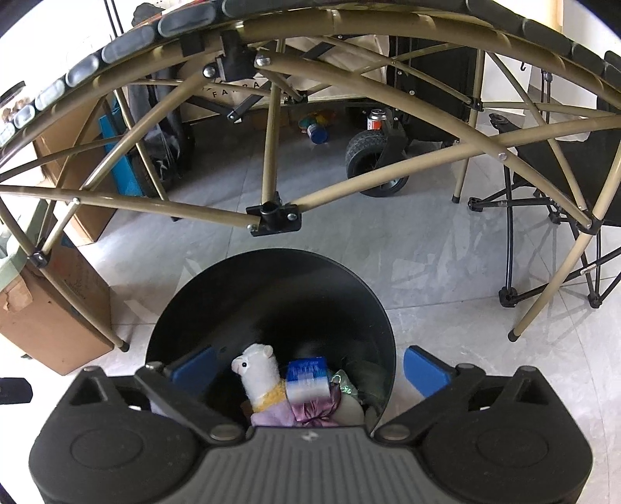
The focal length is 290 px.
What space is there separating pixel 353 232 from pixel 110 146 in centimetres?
87.0

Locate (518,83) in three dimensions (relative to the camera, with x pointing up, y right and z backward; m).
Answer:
(0.330, 0.348, -0.303)

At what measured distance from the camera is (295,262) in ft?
0.956

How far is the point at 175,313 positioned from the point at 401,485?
10.60 inches

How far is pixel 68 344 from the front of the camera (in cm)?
44.9

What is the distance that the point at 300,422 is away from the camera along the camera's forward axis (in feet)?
1.093

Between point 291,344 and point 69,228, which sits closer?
point 291,344

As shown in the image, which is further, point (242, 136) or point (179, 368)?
point (242, 136)

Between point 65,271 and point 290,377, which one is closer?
point 290,377

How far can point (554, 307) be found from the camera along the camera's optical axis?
0.487m

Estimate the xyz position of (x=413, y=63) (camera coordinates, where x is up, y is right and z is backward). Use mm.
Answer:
(512, 241, -506)

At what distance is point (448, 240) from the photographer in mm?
635

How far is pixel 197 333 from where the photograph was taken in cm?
30.3

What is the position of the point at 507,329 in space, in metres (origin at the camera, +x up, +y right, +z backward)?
(-0.100, 0.395, -0.480)

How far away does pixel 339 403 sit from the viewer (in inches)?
14.16

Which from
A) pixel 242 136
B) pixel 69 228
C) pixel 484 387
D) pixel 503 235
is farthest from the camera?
pixel 242 136

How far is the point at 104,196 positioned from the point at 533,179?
1.335ft

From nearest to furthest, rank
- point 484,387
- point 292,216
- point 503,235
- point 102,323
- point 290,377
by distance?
point 484,387 → point 292,216 → point 290,377 → point 102,323 → point 503,235

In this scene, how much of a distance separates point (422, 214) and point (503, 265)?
0.249 metres

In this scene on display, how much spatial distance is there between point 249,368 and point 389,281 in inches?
13.49

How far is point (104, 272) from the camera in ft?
2.266

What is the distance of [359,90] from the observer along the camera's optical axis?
156mm

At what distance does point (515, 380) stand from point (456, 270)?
57.4 centimetres
